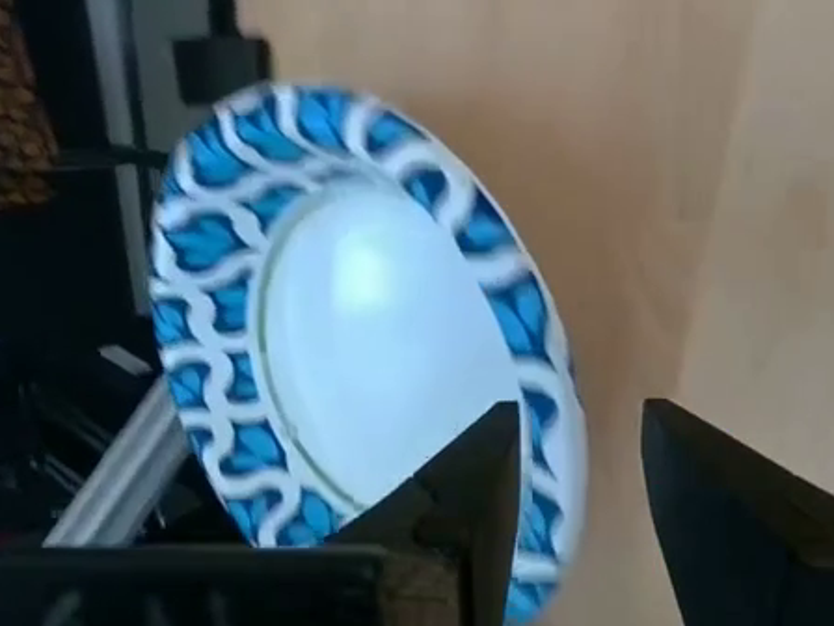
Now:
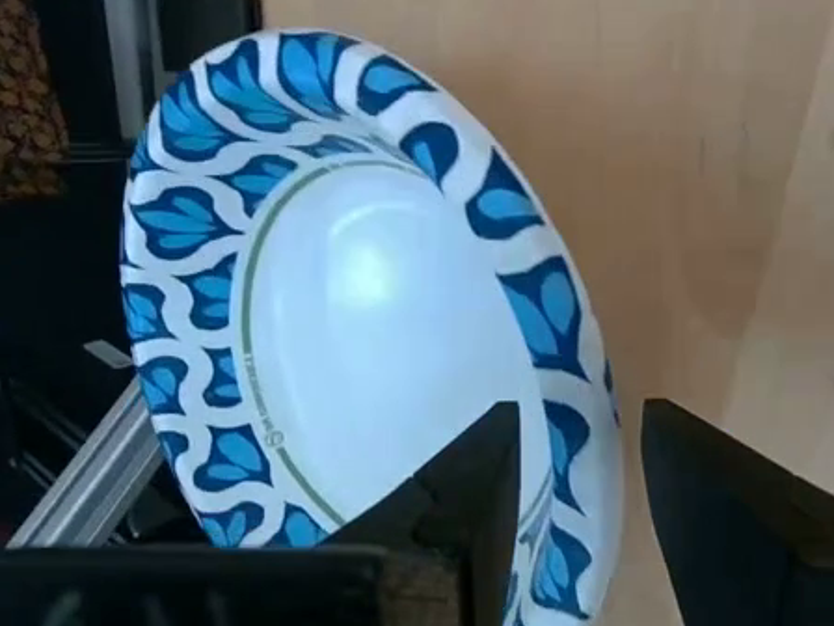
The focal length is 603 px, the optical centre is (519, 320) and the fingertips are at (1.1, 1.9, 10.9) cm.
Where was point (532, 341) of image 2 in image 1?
[510, 340]
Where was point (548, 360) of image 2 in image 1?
[522, 354]
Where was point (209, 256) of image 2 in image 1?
[228, 270]
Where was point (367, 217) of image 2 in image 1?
[368, 234]
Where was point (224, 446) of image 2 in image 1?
[245, 438]
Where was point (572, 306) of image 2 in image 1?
[540, 308]
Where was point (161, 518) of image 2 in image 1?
[186, 508]
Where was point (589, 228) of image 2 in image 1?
[554, 236]
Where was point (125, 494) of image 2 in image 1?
[154, 487]
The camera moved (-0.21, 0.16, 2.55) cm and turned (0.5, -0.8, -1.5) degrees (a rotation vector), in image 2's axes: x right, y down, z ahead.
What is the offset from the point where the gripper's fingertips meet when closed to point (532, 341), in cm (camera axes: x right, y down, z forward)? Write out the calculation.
Same point in image 1: (510, 340)
Lens distortion: small, but the point shifts too little to triangulate reliably
Depth: about 9.8 cm
Right of the camera = (x - centre x) * depth / focal length = (532 - 519) * 9.8 / 603 = 0.2 cm
Down from the camera = (y - centre y) * depth / focal length = (341 - 320) * 9.8 / 603 = 0.3 cm
From the fingertips = (right, down, depth) - fingertips = (0.2, 0.3, 9.8) - (1.1, 1.9, 10.9) = (-0.9, -1.6, -1.1) cm
Between the fingers? maybe
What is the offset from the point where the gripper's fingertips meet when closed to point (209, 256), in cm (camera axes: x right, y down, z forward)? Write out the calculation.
Same point in image 1: (228, 270)
Lens distortion: small
Corrected for the turn = (228, 270) rotated by (-0.5, 0.8, 1.5) degrees = (240, 268)
Disparity in x = 240 - 209 = 31 px
Pixels from centre = 240 - 519 = -279 px
Depth = (focal length * move right - pixels from centre * move ahead) / disparity = (603 * (-0.21) - (-279) * 2.55) / 31 = (-126.63 - (-711.45)) / 31 = 584.82 / 31 = 18.9 cm
Right of the camera = (x - centre x) * depth / focal length = (209 - 519) * 18.9 / 603 = -9.7 cm
Down from the camera = (y - centre y) * depth / focal length = (256 - 320) * 18.9 / 603 = -2.0 cm
From the fingertips = (right, down, depth) - fingertips = (-9.7, -2.0, 18.9) - (1.1, 1.9, 10.9) = (-10.8, -3.9, 8.0) cm
Between the fingers? no
